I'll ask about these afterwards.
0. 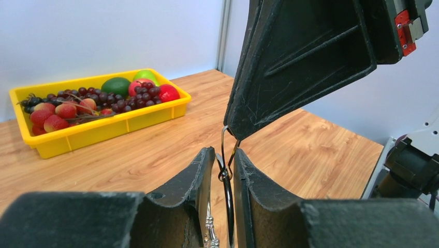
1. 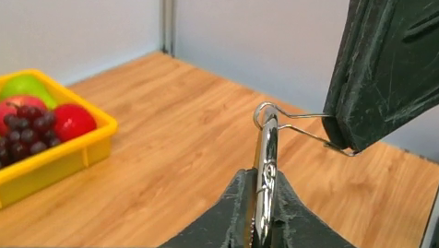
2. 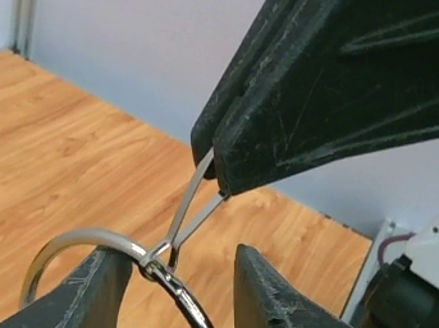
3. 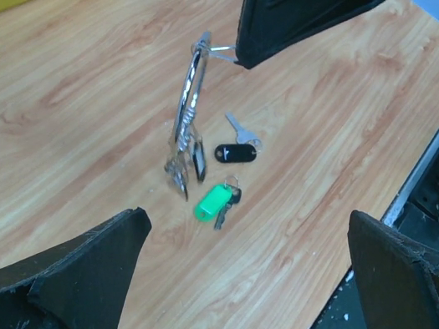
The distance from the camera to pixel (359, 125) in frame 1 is 11.4 centimeters.
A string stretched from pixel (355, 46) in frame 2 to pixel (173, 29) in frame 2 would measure 81.9 centimeters.
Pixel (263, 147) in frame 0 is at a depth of 57.4 centimeters.
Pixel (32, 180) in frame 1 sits 56.0 centimeters from the camera.
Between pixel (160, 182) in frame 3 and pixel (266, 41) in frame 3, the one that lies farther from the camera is pixel (160, 182) in frame 3.
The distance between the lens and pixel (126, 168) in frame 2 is 78.1 centimeters.
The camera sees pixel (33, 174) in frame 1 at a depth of 55.7 centimeters.
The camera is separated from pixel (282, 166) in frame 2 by 11.9 centimeters.
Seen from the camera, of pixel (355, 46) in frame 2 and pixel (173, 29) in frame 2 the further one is pixel (173, 29) in frame 2.
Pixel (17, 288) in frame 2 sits 54.3 centimeters from the camera.
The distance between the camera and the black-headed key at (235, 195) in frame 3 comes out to 38.8 centimeters.
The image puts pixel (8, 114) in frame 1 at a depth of 60.0 centimeters.
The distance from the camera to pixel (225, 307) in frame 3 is 34.1 centimeters.
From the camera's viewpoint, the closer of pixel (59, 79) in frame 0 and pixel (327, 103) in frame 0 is pixel (59, 79) in frame 0.
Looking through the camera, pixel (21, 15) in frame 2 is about 99.8 centimeters away.
